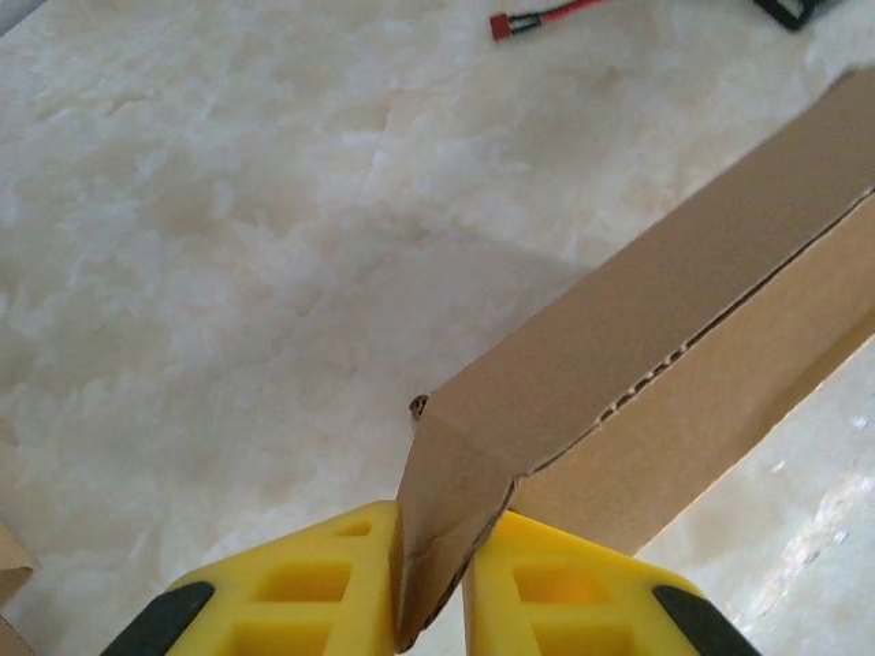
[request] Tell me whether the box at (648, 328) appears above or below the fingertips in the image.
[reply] above
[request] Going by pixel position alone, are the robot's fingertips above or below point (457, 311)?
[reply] below
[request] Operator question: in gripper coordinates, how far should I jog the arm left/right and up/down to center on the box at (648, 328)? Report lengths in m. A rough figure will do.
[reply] 0.04 to the right, 0.03 up
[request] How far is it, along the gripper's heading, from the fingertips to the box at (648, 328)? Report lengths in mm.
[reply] 13
